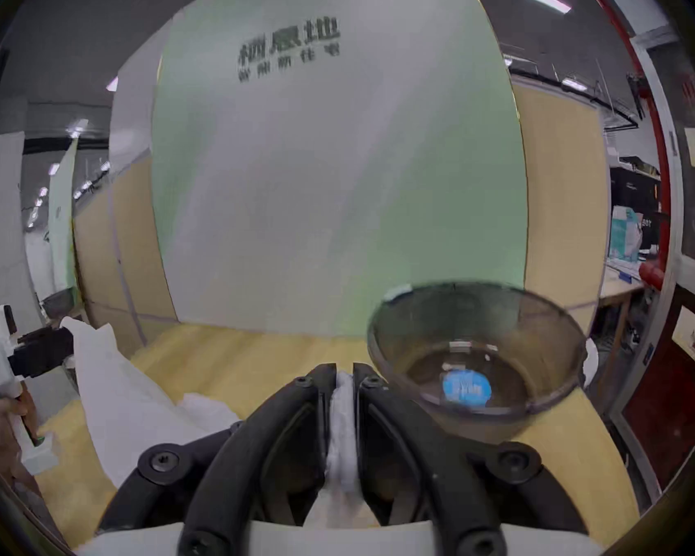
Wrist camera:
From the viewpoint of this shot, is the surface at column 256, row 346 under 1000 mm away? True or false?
true
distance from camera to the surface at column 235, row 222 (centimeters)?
57.1
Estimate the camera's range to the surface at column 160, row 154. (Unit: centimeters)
54.5
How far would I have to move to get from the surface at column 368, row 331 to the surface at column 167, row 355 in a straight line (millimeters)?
615
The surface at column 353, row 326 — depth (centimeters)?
59.9
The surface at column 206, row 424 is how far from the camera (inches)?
12.6
